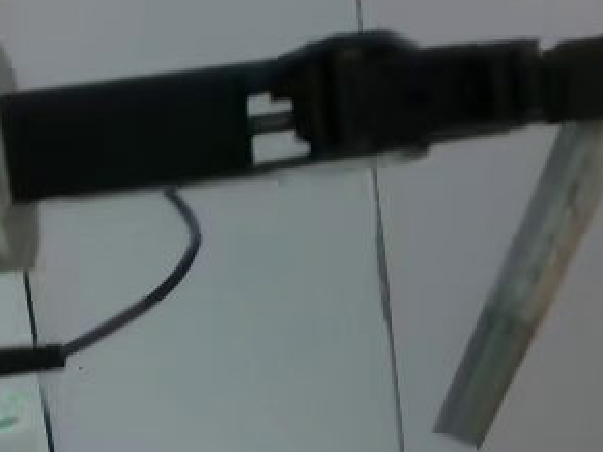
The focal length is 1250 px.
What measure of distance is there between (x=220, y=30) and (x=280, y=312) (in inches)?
6.66

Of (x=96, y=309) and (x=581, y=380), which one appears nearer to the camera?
(x=581, y=380)

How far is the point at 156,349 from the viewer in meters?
0.853

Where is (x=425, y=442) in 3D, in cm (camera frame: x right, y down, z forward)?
(6.6, 11.5, 66.2)

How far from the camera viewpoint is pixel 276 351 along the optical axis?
748mm

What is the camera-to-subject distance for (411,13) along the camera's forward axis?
631mm

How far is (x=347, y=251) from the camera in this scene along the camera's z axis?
0.689 metres

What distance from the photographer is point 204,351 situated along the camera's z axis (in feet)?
2.654

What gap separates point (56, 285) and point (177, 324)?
0.520 ft

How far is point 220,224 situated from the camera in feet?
2.544

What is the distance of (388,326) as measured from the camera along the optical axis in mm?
670

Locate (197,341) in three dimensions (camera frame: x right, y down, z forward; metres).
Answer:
(-0.067, 0.075, 0.812)

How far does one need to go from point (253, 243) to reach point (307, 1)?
14.9 cm

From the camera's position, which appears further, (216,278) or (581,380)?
(216,278)

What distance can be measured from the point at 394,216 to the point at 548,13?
0.451 ft

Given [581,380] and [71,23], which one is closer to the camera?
[581,380]

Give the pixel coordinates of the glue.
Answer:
(558, 241)

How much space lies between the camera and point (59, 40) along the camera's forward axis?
2.923 feet
